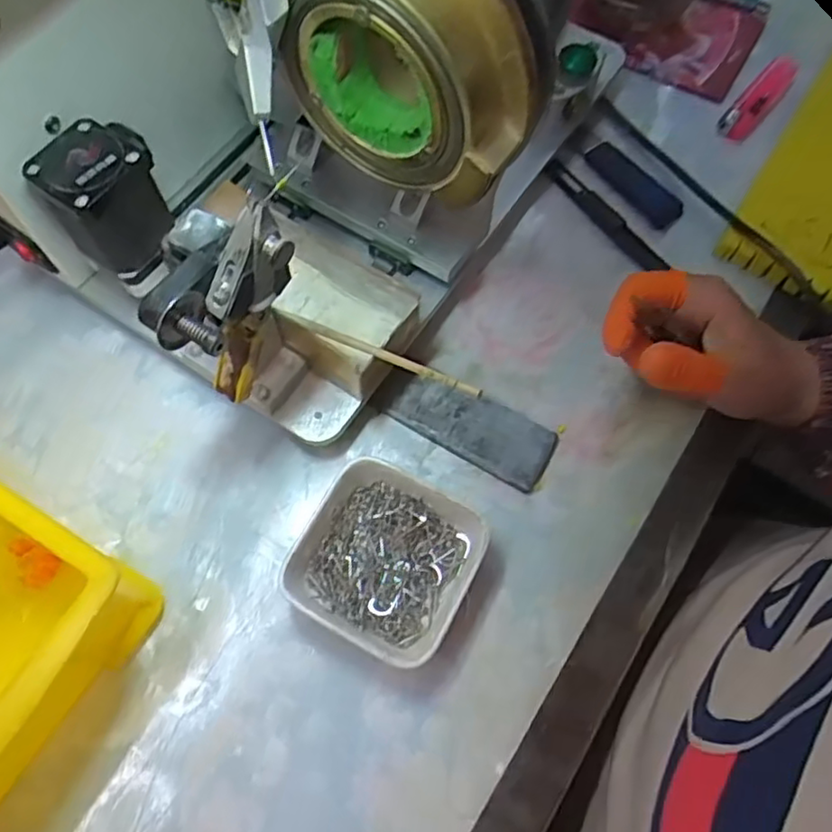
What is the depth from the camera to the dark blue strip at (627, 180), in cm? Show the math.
Edge pixels: (595, 145), (675, 222)
Actual span parallel to the image plane: about 7.1 cm
Span in pixels = sqrt((675 - 595)^2 + (222 - 145)^2) = 111 px
Focal length: about 670 px
Distance from the camera = focal length * actual span / span in pixels = 670 * 7.1 / 111 = 42.9 cm
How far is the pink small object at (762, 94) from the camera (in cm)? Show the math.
Edge pixels: (794, 59), (725, 138)
Actual span parallel to the image plane: about 7.1 cm
Span in pixels = sqrt((794 - 725)^2 + (138 - 59)^2) = 105 px
Distance from the camera = focal length * actual span / span in pixels = 670 * 7.1 / 105 = 45.3 cm
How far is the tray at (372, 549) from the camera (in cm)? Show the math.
Edge pixels: (310, 517), (461, 604)
Actual span parallel to the image plane: about 8.4 cm
Span in pixels = sqrt((461 - 310)^2 + (604 - 517)^2) = 174 px
Distance from the camera = focal length * actual span / span in pixels = 670 * 8.4 / 174 = 32.3 cm
